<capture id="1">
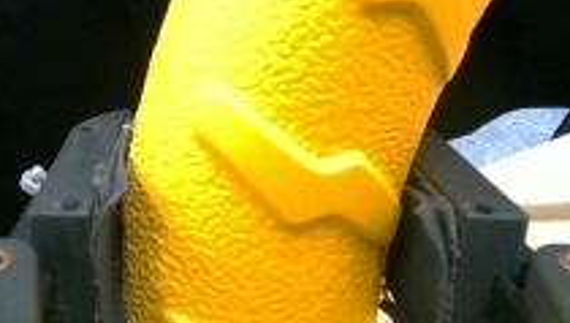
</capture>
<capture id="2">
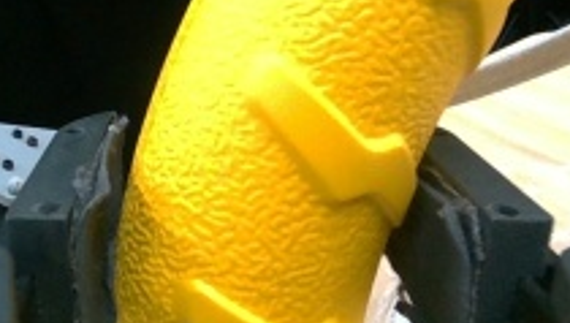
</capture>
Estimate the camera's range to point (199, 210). 7.9 cm
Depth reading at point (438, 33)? 7.7 cm
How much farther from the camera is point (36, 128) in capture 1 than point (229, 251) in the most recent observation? 106.2 cm
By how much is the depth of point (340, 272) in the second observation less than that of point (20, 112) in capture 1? 103.0 cm
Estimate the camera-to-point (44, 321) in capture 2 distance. 7.5 cm
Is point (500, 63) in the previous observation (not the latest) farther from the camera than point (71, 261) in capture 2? yes
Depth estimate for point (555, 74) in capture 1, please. 147.7 cm
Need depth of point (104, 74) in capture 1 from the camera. 115.4 cm
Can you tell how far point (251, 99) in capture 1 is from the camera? 7.3 cm
